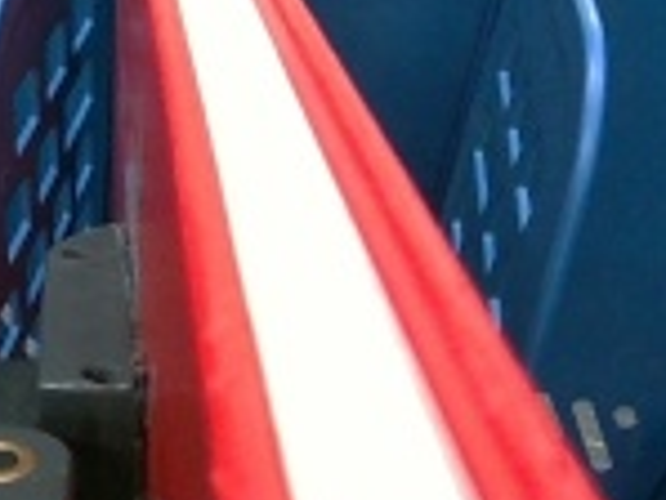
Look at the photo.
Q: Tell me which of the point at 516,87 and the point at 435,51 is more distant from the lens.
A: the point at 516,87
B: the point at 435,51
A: B
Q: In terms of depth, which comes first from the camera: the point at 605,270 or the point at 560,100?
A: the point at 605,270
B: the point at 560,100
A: B
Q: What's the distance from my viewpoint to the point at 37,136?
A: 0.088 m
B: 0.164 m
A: B
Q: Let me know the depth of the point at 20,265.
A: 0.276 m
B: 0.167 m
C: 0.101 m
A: B
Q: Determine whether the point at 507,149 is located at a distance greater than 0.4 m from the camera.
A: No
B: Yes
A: A
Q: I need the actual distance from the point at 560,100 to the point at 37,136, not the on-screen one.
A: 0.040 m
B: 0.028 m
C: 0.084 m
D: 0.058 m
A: C
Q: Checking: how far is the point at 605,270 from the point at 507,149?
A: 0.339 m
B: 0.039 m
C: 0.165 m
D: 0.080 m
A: D
